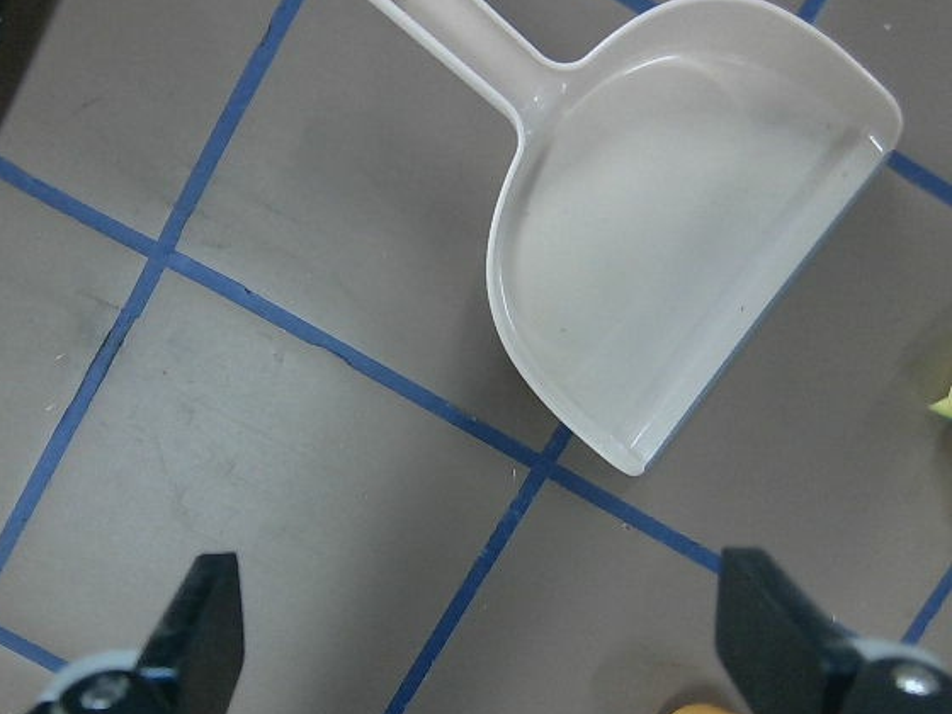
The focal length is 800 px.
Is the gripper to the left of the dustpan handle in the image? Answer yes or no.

No.

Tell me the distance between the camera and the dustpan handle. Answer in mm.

Roughly 362 mm.

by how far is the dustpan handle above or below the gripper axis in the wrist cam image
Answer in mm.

155 mm up.

